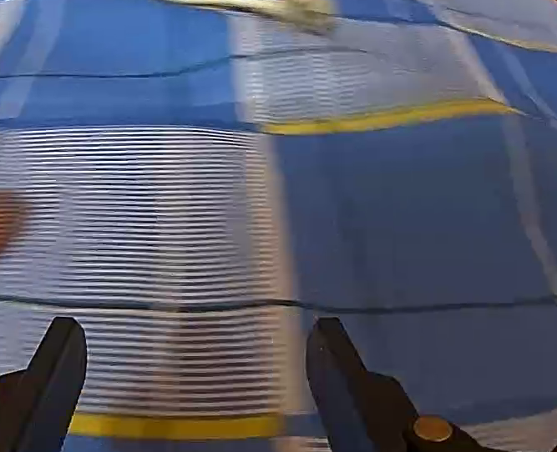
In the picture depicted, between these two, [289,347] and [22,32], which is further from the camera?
[22,32]

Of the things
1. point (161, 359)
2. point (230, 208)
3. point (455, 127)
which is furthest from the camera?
point (455, 127)

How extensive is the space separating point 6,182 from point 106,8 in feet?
0.513

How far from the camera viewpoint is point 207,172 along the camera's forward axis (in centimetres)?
22.9

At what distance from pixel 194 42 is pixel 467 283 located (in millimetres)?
197

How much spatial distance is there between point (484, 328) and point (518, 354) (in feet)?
0.058

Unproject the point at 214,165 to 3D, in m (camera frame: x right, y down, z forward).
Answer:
(-0.029, -0.028, 0.234)

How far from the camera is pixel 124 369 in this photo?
160 millimetres

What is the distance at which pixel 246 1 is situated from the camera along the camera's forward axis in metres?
0.333

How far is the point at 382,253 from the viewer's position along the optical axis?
21.1 centimetres

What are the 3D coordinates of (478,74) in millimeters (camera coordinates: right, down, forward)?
(143, -102, 329)

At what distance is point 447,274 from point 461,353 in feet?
0.122

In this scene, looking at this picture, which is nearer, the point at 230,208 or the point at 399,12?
the point at 230,208

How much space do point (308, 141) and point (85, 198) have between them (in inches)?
4.39

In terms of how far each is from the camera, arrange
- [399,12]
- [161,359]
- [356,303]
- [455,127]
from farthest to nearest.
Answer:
[399,12], [455,127], [356,303], [161,359]

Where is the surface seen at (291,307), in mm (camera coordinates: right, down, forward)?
(5, 30, 186)

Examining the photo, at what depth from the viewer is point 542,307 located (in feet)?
0.657

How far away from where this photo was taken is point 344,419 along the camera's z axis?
91 millimetres

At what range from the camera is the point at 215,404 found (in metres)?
0.157

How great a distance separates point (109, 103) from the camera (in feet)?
0.842

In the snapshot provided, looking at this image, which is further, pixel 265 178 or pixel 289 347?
pixel 265 178

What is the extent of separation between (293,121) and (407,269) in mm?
102

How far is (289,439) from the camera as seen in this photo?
151 millimetres
